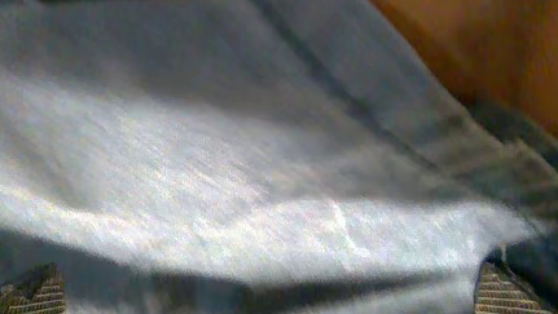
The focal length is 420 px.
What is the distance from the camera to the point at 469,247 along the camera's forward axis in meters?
0.089

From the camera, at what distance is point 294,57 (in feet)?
0.247

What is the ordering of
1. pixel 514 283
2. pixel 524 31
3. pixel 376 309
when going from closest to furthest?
pixel 524 31 < pixel 514 283 < pixel 376 309

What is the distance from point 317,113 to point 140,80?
3.8cm

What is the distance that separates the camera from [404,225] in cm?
9.0

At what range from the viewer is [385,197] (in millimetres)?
86

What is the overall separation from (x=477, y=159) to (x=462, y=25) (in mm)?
25

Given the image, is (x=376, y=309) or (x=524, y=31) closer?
(x=524, y=31)

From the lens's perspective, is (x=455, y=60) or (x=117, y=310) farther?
(x=117, y=310)

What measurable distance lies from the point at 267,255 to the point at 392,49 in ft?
0.211

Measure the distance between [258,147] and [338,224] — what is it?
2.6 centimetres

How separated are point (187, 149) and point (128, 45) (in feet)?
0.084

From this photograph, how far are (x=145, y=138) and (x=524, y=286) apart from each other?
84 millimetres

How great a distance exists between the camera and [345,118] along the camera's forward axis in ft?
0.261

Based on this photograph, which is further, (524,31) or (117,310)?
(117,310)

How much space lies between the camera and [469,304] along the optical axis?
100 mm

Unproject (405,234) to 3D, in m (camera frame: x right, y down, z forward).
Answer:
(0.027, 0.017, 0.092)

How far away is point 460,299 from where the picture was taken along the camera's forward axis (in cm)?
10.0

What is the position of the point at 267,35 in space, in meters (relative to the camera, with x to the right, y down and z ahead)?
(-0.002, -0.022, 0.074)

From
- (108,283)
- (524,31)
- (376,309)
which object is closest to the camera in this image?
(524,31)

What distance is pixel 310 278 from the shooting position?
0.112 m

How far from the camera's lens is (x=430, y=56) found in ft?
0.229

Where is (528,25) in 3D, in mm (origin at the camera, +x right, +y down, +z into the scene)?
(37, -20, 62)
